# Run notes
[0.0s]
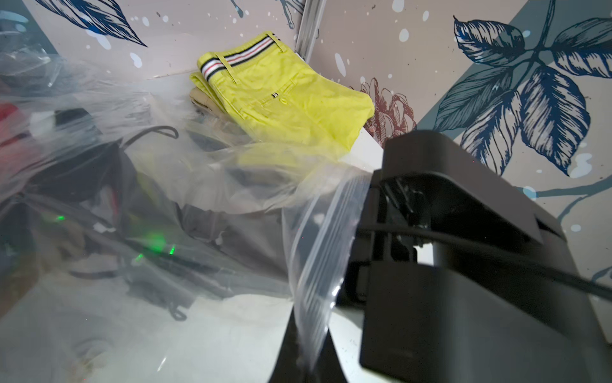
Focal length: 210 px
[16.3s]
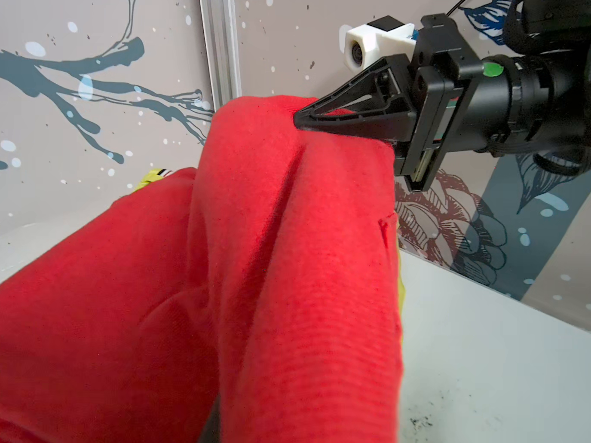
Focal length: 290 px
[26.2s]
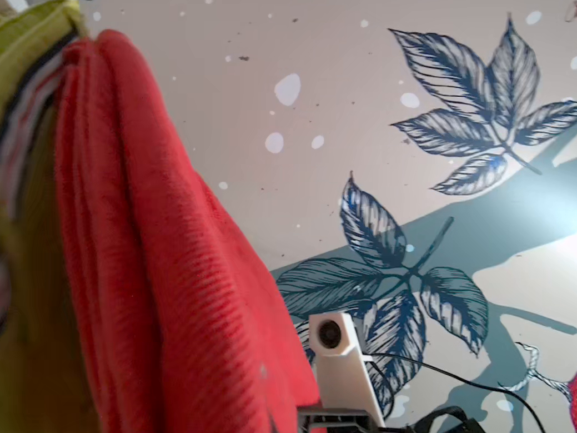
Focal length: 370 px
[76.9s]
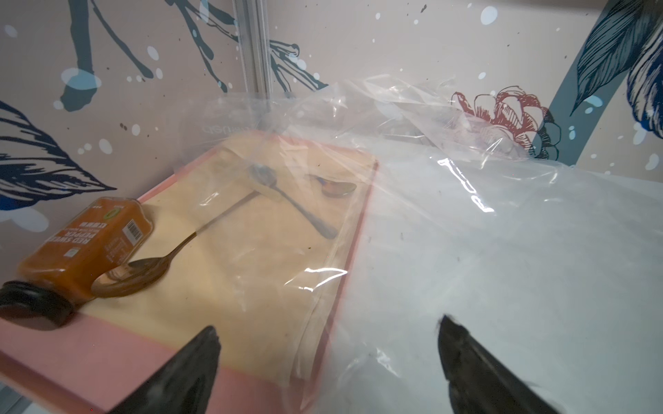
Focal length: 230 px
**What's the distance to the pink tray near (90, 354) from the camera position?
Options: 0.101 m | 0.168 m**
0.168 m

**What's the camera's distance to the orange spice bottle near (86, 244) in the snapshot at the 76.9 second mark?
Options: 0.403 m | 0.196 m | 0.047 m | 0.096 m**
0.196 m

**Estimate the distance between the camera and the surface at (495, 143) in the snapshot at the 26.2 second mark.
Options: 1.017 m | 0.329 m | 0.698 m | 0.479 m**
0.479 m

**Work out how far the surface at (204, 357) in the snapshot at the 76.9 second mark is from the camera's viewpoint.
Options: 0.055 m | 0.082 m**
0.082 m

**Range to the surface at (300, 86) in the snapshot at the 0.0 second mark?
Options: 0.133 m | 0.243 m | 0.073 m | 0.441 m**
0.441 m

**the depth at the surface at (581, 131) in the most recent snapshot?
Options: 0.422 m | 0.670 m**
0.422 m

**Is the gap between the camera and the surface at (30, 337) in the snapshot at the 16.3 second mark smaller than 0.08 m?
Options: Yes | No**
No

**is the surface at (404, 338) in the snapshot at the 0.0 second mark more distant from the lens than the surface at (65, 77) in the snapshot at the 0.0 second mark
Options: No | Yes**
No

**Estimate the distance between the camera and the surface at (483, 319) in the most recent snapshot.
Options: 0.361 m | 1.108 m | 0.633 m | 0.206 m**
0.206 m

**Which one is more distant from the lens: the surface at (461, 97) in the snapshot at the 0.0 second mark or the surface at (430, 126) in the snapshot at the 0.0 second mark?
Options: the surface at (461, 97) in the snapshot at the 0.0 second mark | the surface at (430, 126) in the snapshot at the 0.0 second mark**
the surface at (430, 126) in the snapshot at the 0.0 second mark

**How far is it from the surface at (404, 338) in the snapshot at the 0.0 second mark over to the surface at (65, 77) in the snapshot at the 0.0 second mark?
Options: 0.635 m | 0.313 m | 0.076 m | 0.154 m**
0.635 m

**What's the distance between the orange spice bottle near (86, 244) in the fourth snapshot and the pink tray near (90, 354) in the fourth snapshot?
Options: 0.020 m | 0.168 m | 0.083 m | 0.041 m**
0.083 m

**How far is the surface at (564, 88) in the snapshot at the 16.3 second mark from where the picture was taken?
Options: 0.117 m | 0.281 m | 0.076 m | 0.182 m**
0.182 m

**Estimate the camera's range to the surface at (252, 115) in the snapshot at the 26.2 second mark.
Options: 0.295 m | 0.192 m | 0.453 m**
0.453 m

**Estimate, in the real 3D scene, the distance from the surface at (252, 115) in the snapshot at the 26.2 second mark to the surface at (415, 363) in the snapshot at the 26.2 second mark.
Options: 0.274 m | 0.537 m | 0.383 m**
0.383 m

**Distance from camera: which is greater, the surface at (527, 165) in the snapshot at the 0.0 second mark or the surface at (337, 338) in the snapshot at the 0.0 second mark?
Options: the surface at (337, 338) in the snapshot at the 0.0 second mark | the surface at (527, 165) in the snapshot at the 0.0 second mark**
the surface at (527, 165) in the snapshot at the 0.0 second mark

